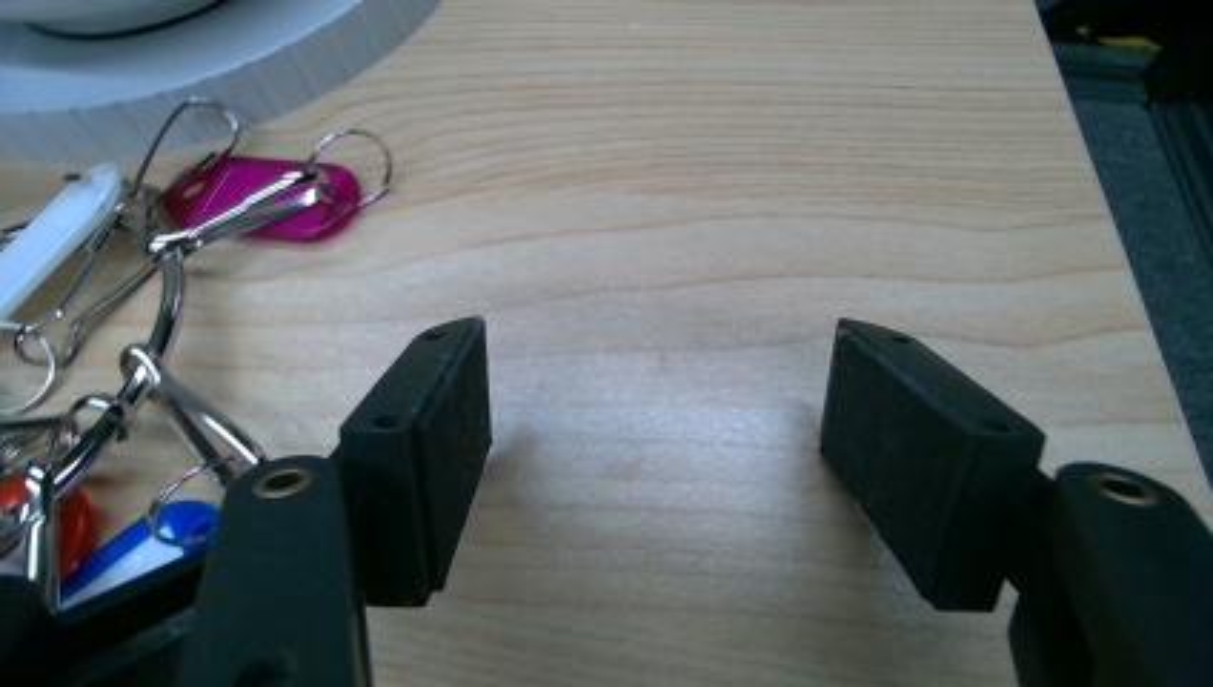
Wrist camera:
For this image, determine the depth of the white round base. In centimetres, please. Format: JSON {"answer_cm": 14}
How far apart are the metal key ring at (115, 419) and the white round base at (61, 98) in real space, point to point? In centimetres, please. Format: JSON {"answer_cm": 9}
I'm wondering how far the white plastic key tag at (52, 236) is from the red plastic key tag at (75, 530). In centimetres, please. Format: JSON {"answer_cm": 6}
